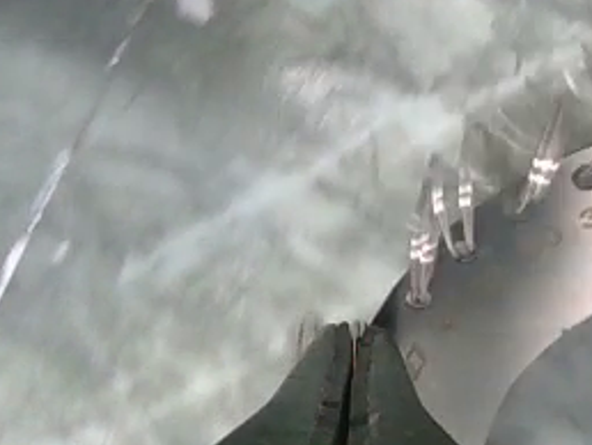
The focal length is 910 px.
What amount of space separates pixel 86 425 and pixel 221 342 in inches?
1.68

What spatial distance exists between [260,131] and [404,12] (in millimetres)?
35

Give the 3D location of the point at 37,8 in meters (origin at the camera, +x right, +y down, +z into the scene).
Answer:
(-0.048, -0.040, 0.174)

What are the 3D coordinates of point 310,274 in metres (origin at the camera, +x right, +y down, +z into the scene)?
(0.003, 0.010, 0.177)

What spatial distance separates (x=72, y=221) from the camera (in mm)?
189

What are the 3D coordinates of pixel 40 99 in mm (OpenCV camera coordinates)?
(-49, -24, 181)

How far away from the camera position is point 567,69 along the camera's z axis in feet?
0.486

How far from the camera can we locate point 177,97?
0.172m

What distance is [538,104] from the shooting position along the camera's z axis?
0.152 m

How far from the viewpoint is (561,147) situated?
153 millimetres

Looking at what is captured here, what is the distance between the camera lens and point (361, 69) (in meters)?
0.159

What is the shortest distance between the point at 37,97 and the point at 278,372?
7.3cm

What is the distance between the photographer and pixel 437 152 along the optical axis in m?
0.160

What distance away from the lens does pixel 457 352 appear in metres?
0.172

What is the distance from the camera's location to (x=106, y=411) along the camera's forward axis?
0.205 metres

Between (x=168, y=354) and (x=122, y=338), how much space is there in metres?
0.011
